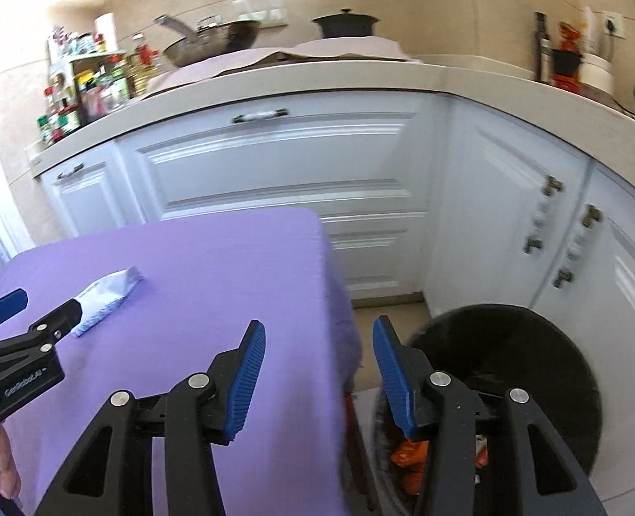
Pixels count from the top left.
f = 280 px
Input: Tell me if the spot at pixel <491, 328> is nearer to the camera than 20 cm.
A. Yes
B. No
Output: B
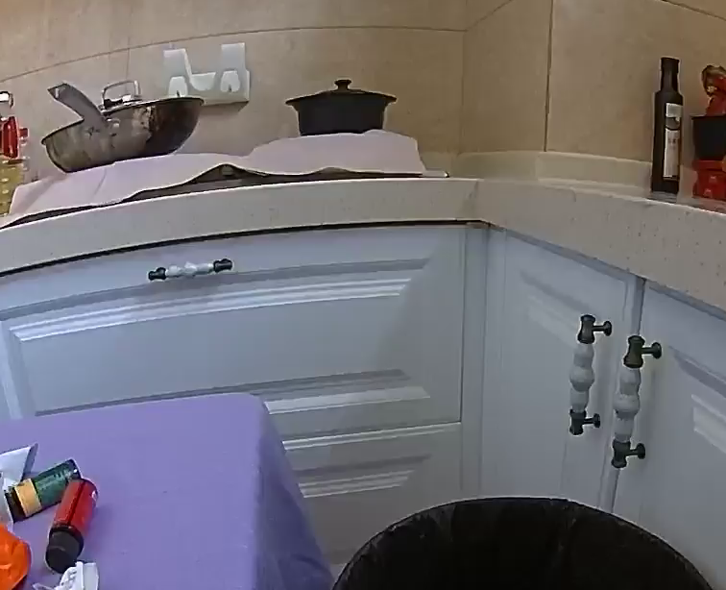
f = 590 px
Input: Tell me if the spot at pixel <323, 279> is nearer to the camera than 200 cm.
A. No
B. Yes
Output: B
